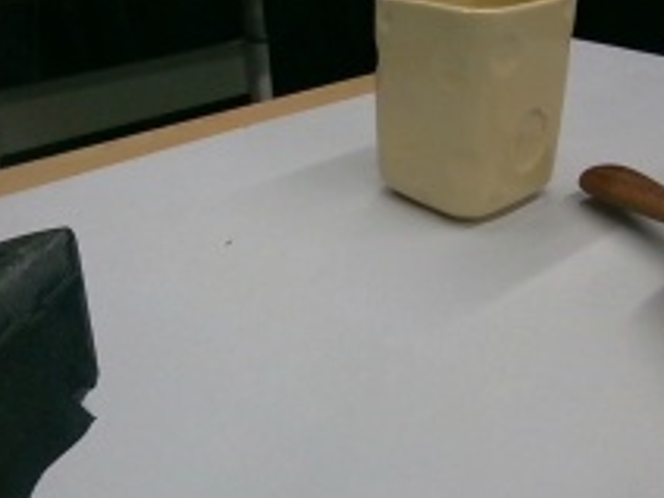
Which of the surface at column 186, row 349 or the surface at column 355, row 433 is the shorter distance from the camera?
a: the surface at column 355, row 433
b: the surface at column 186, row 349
a: the surface at column 355, row 433
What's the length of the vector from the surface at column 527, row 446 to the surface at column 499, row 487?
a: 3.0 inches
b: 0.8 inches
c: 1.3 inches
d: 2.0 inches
b: 0.8 inches
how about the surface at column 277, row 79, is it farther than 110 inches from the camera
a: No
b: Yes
a: No
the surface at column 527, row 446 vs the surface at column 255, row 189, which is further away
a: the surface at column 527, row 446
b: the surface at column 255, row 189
b: the surface at column 255, row 189
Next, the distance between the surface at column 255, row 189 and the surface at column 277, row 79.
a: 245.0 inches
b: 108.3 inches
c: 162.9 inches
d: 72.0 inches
d: 72.0 inches
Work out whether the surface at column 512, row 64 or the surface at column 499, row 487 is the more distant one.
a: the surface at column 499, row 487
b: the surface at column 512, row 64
b: the surface at column 512, row 64
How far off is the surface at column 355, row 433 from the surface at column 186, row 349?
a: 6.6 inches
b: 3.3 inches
b: 3.3 inches
